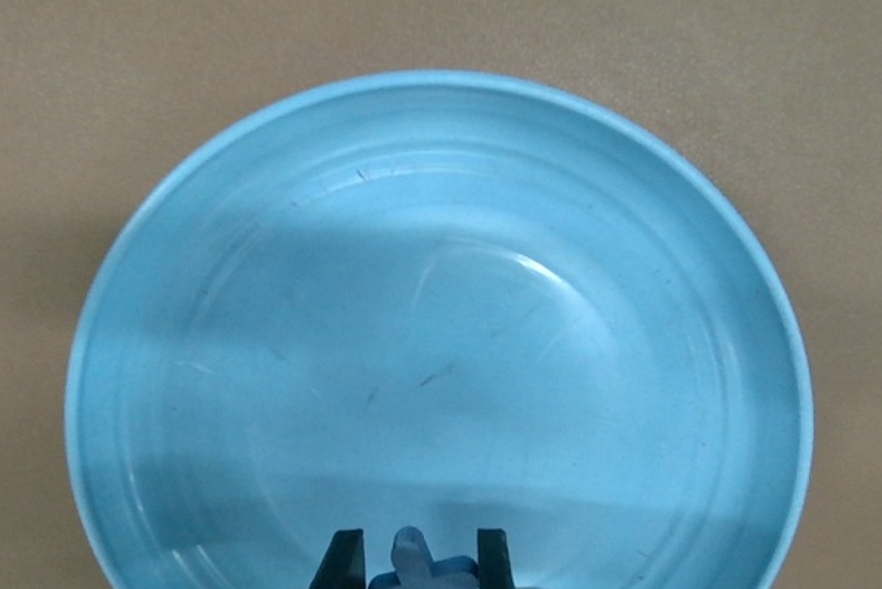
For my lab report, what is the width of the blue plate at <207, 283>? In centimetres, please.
18.7 centimetres
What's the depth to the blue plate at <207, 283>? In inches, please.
6.5 inches
